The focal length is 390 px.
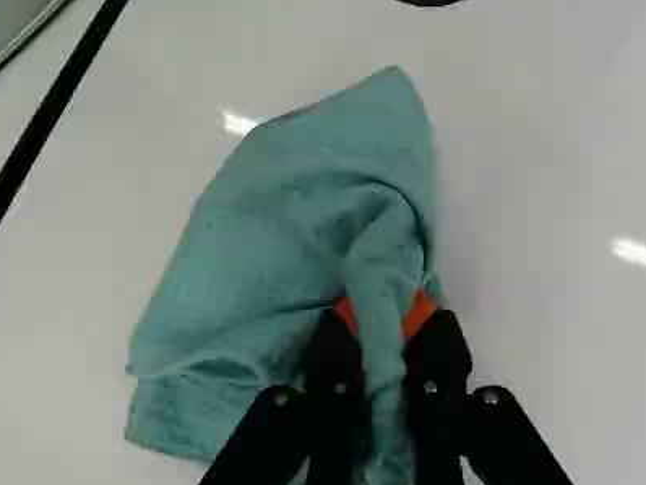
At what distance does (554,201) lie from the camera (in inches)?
8.14

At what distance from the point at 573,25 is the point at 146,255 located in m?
0.303

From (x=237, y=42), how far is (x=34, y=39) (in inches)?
8.19

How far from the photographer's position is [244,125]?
9.83 inches

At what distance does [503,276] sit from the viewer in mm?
202

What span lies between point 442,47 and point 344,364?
0.214m

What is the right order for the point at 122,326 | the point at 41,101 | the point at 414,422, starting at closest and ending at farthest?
the point at 414,422 < the point at 122,326 < the point at 41,101

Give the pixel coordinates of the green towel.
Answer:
(283, 227)

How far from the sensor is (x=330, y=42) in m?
0.254

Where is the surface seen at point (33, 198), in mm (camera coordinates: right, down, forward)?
(-169, -26, 256)

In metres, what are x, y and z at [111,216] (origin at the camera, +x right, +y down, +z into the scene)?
(-0.121, -0.015, 0.246)

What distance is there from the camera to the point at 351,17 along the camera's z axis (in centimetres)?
25.7

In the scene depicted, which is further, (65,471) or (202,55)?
(202,55)

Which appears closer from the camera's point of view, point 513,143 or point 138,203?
point 513,143

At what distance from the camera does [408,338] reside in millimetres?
133

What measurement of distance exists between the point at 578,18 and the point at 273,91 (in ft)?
0.682

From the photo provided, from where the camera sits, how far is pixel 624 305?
0.614ft

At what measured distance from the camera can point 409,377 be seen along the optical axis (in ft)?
0.407
